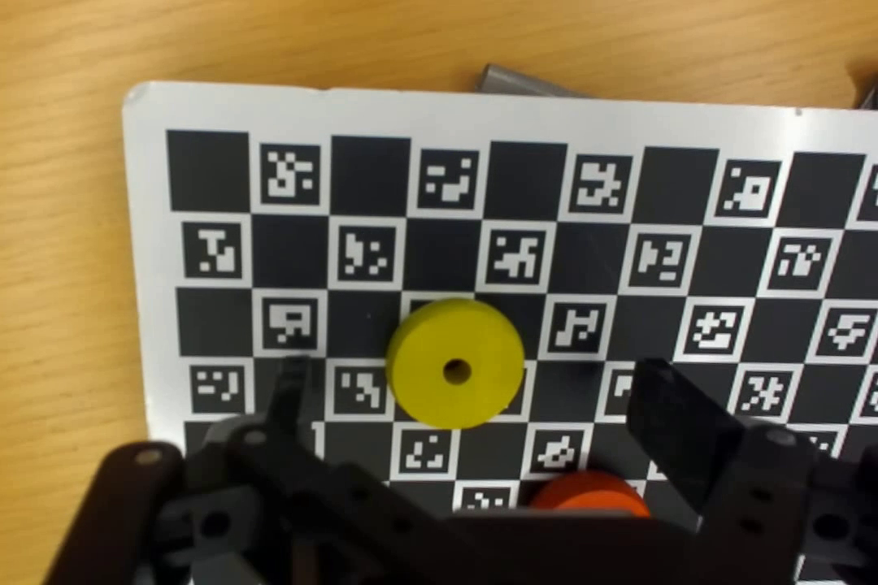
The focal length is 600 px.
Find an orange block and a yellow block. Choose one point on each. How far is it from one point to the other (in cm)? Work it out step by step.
Orange block: at (589, 491), depth: about 17.2 cm
Yellow block: at (431, 366), depth: about 15.7 cm
Difference in the image plane: about 6.1 cm
Depth difference = 17.2 - 15.7 = 1.5 cm
Straight-line distance = sqrt(difference in the image plane^2 + depth difference^2) = sqrt(6.1^2 + 1.5^2) = 6.3 cm
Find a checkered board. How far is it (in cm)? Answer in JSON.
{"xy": [293, 110], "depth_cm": 14.5}
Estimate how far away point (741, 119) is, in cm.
15.1
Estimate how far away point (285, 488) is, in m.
0.095
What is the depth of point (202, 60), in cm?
16.0
